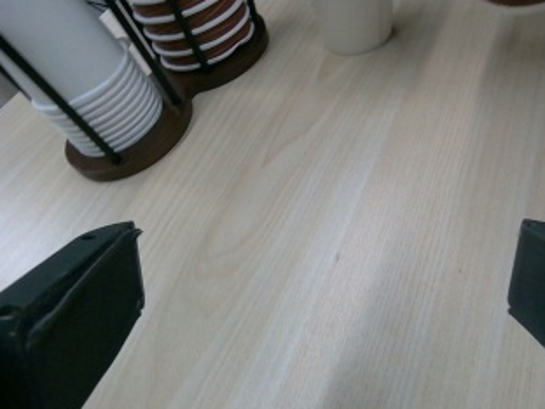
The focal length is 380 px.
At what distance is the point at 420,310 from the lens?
0.551 ft

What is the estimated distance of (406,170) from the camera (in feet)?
0.700

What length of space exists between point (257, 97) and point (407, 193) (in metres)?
0.145

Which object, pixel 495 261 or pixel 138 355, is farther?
pixel 138 355

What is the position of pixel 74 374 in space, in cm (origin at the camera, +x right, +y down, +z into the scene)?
(-3.3, 2.8, 6.5)

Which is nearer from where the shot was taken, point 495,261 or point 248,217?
point 495,261

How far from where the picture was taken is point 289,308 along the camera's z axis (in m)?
0.188

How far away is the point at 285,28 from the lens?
337 millimetres

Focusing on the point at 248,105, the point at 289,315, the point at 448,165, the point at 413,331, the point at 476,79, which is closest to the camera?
the point at 413,331

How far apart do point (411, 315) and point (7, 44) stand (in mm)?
243

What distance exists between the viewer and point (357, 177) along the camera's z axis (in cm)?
22.1

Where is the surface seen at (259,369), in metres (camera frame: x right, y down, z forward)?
(-0.006, 0.076, 0.176)

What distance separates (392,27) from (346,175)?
0.149m

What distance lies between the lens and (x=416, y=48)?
0.270 meters

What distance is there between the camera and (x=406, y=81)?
10.01 inches

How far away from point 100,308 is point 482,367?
0.147 meters

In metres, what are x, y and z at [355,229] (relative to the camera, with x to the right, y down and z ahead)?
(0.045, 0.014, 0.202)

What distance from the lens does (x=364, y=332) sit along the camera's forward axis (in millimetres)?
170

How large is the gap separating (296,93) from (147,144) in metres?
0.115

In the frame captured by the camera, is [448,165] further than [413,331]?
Yes

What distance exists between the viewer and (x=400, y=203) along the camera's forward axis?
202mm

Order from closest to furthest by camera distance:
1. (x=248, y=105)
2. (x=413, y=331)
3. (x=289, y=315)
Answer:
1. (x=413, y=331)
2. (x=289, y=315)
3. (x=248, y=105)

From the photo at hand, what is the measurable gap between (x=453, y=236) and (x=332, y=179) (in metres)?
0.075
